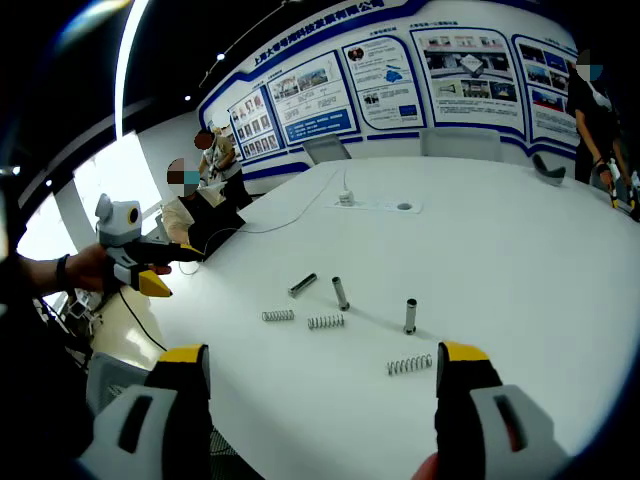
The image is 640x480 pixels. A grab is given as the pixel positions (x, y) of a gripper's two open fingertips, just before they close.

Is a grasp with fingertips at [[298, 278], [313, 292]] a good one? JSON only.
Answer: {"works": true}

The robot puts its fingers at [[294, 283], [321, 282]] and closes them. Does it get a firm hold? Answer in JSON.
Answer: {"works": false, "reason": "slips"}

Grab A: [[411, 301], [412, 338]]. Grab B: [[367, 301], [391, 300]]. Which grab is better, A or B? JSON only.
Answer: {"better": "A", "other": "misses"}

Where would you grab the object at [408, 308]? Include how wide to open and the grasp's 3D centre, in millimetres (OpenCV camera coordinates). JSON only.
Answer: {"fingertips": [[397, 319], [423, 318]], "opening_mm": 32, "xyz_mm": [103, 85, 226]}

